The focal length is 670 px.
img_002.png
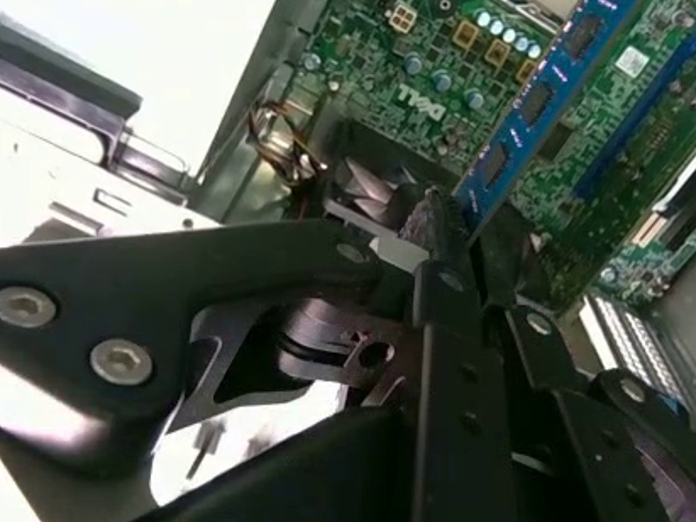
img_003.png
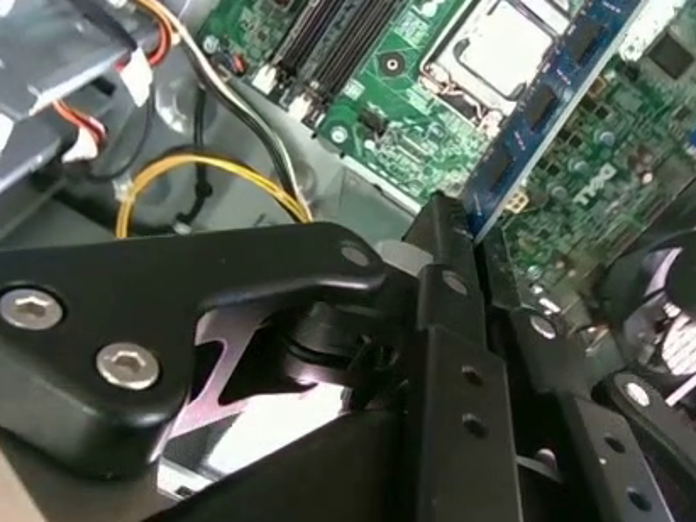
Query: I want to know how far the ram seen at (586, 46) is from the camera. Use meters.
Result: 0.152 metres.
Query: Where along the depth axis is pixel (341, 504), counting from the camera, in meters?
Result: 0.074 metres.
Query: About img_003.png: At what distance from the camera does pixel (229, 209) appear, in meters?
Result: 0.373 metres.
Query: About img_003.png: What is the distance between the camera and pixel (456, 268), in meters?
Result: 0.131 metres.
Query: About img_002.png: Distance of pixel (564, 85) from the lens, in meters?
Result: 0.151 metres.
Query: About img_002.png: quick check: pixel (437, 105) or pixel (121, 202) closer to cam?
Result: Pixel (121, 202).
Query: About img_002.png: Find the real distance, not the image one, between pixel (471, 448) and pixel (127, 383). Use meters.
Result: 0.040 metres.
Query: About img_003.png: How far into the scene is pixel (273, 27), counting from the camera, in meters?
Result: 0.317 metres.
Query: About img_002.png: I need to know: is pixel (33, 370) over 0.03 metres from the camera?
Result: Yes.
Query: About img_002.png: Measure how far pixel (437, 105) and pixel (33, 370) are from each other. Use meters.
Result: 0.297 metres.
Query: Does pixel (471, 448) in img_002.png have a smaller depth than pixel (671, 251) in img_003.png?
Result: Yes.
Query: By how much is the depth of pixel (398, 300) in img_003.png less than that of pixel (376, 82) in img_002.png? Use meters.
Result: 0.219 metres.
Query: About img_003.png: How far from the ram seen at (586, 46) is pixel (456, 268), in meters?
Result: 0.064 metres.
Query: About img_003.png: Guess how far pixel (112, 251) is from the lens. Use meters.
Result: 0.092 metres.
